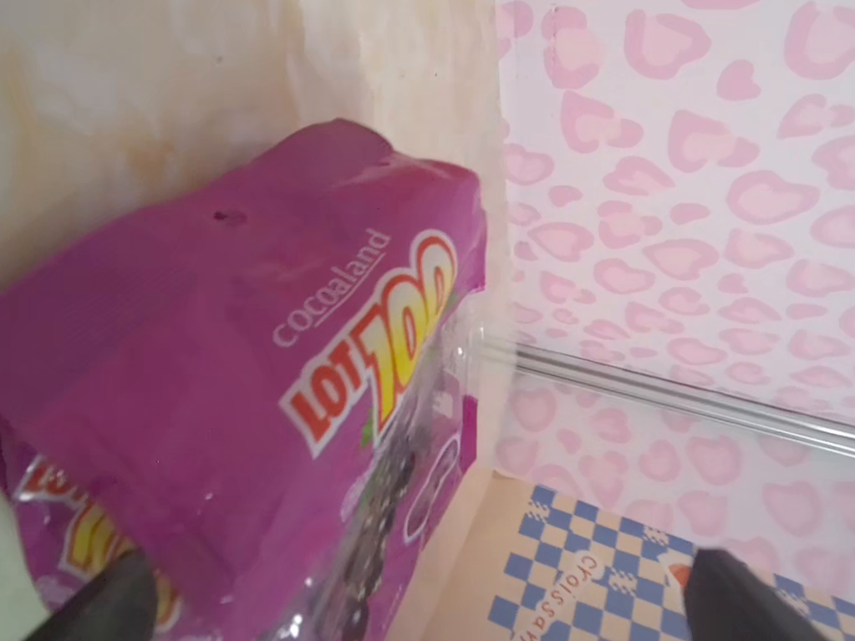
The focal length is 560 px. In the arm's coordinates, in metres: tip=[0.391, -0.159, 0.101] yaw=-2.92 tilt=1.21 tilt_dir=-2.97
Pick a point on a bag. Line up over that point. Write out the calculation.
Bag: pixel (212, 401)
Spot straight below the gripper: (281, 536)
Error right in the image ≈ 0.006 m, ignoring height (the point only appears left of the landing spot because of the viewpoint)
Error up in the image ≈ 0.019 m
Image right, in the arm's axes = (cos(yaw), sin(yaw)) = (cos(-2.92), sin(-2.92)) = (-0.976, -0.220)
Image up, in the arm's axes = (-sin(yaw), cos(yaw)) = (0.220, -0.976)
Move = error right × image right + error up × image up = 0.006 × (-0.976, -0.220) + 0.019 × (0.220, -0.976) = (-0.002, -0.020) m
New position = tip + move = (0.391, -0.159) + (-0.002, -0.020) = (0.389, -0.179) m
Distance to move = √((-0.002)² + (-0.020)²) = 0.02010 m
Lined up before moving (within 0.02 m)? 0.02010 ≥ 0.02, so no
